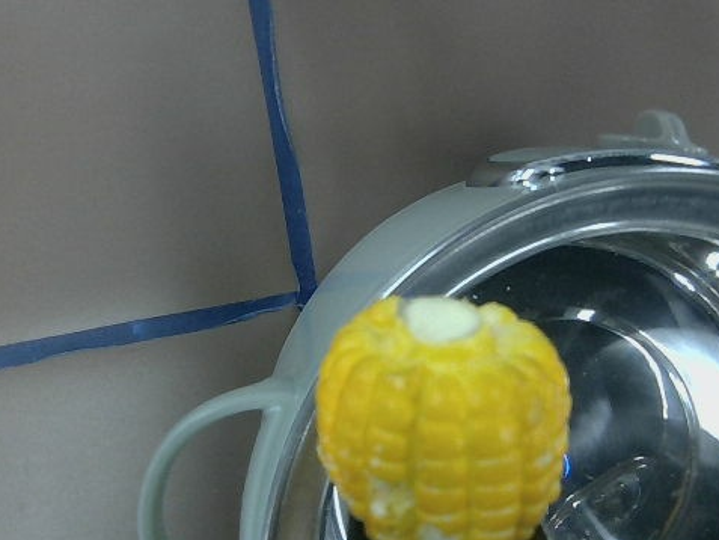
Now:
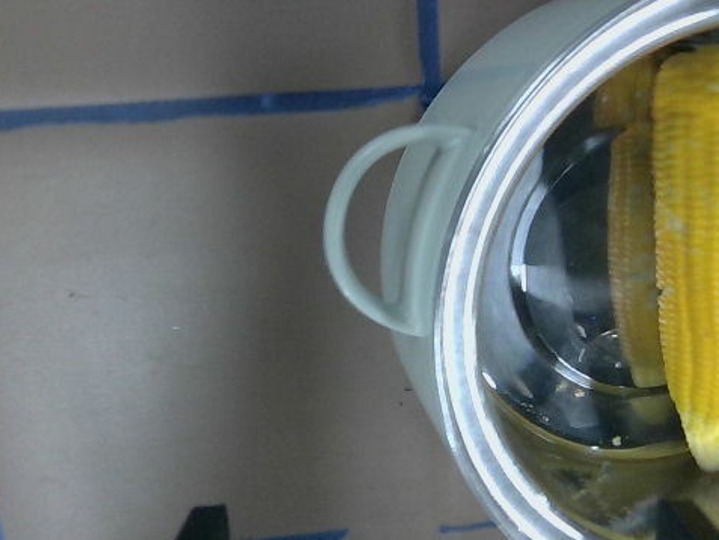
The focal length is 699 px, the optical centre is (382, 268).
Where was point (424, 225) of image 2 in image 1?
[254, 500]
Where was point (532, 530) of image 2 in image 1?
out of view
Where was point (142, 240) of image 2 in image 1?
[15, 490]
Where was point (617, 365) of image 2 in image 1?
out of view
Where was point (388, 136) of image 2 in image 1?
[201, 408]
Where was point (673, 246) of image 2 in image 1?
hidden
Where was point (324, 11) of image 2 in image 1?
[188, 231]
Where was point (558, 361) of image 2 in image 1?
out of view
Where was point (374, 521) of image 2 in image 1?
out of view
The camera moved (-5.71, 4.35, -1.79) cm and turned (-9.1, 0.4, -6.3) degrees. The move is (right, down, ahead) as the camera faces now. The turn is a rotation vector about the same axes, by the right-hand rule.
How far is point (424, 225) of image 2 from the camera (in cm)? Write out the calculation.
In image 1: (254, 500)
Lens distortion: small
With the camera's turn undone = (254, 500) rotated by (9.1, -0.4, 6.3) degrees = (236, 368)
Shift in x = 236 − 424 = -188 px
Pixels from centre = 236 − 382 = -146 px
Depth = (focal length × move right − pixels from centre × move ahead) ÷ shift = (699 × (-5.71) − (-146) × (-1.79)) ÷ (-188) = (-3991.29 − 261.34) ÷ (-188) = -4252.63 ÷ (-188) = 22.6 cm
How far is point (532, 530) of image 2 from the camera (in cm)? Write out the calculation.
In image 1: out of view, so can't triangulate
Estimated depth ≈ 24.8 cm
